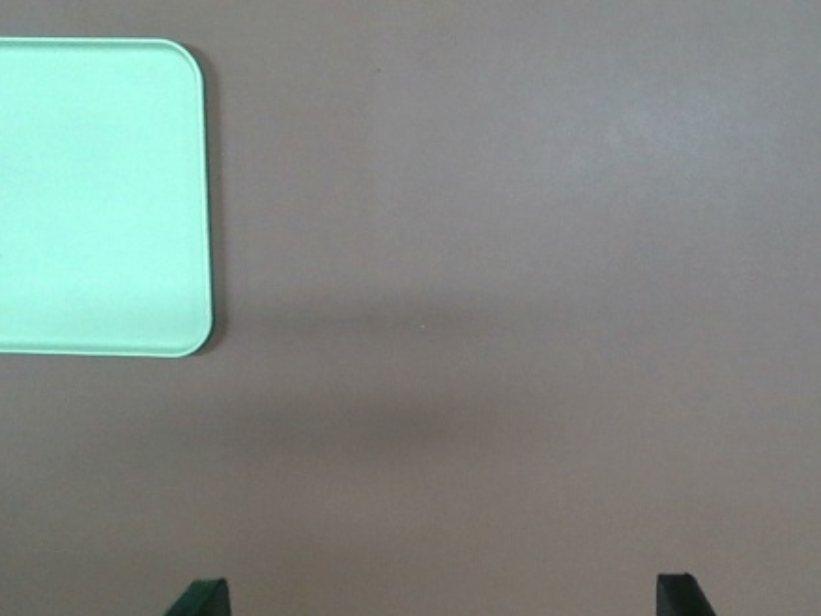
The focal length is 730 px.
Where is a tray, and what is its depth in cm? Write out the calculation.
Location: (49, 206)
Opposite edges: (50, 40), (50, 352)
Size in the image = 352 - 40 = 312 px
Physical size ~ 26.7 cm
Depth = focal length * physical size / size in the image = 730 * 26.7 / 312 = 62.5 cm
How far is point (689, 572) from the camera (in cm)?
65.4
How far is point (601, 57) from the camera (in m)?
0.583
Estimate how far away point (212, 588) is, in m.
0.143
